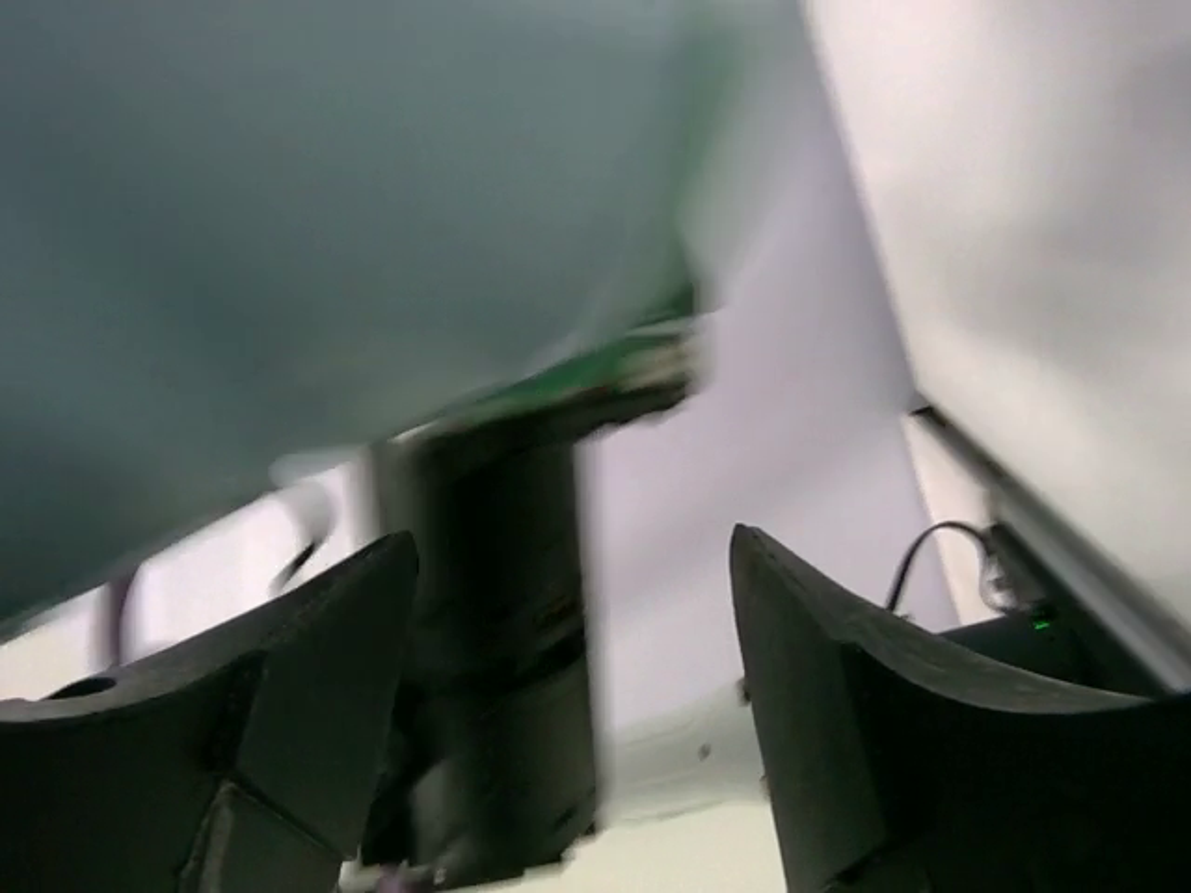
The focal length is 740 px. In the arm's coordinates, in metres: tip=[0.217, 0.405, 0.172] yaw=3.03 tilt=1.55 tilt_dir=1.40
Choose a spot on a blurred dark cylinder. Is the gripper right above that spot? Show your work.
Blurred dark cylinder: pixel (494, 633)
Going straight down, the gripper lands: right of the picture
Offset right in the picture ≈ 0.021 m (measured parallel to the ground, though from here the point appears left of the landing spot)
Offset up in the picture ≈ 0.002 m
Picture right, in the arm's axes = (cos(yaw), sin(yaw)) = (cos(3.03), sin(3.03)) = (-0.994, 0.111)
Picture up, in the arm's axes = (-sin(yaw), cos(yaw)) = (-0.111, -0.994)
Move = offset right × picture right + offset up × picture up = 0.021 × (-0.994, 0.111) + 0.002 × (-0.111, -0.994) = (-0.021, 0.000) m
Goal = tip + move = (0.217, 0.405) + (-0.021, 0.000) = (0.196, 0.405) m
Distance to move = √((-0.021)² + 0.000²) = 0.021 m
Lined up (within 0.02 m)? 0.021 ≥ 0.02, so no
